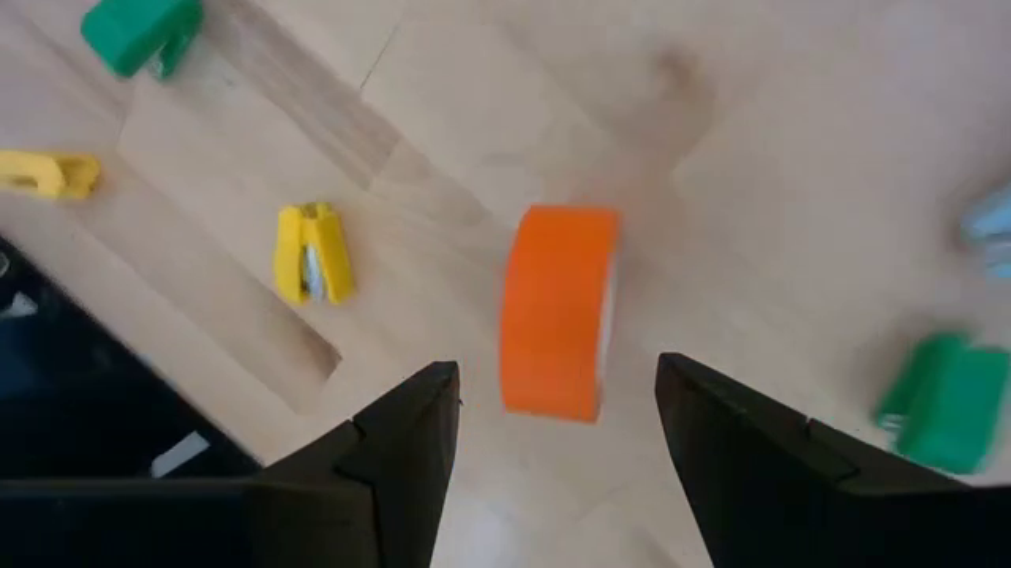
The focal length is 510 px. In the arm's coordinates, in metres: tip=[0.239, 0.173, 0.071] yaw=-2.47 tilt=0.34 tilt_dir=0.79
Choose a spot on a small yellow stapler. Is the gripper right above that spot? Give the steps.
Small yellow stapler: at (310, 254)
Spot straight below the gripper: (573, 341)
Offset right in the picture ≈ -0.109 m
Offset up in the picture ≈ -0.004 m
Picture right, in the arm's axes = (cos(yaw), sin(yaw)) = (cos(-2.47), sin(-2.47)) = (-0.783, -0.622)
Picture up, in the arm's axes = (-sin(yaw), cos(yaw)) = (0.622, -0.783)
Move = offset right · picture right + offset up · picture up = -0.109 · (-0.783, -0.622) + (-0.004) · (0.622, -0.783) = (0.083, 0.071) m
Target = tip + move = (0.239, 0.173) + (0.083, 0.071) = (0.322, 0.244) m
Distance to move = √(0.083² + 0.071²) = 0.109 m
Lined up (within 0.02 m)? 0.109 ≥ 0.02, so no
